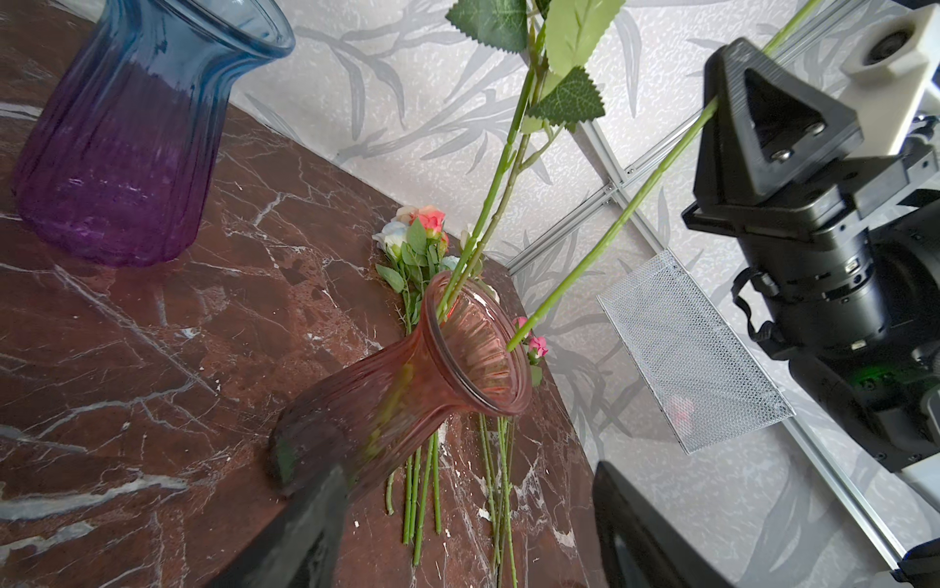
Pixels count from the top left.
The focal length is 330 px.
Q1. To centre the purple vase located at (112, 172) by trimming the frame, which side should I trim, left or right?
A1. right

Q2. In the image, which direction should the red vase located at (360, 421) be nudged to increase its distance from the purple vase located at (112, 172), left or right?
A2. right

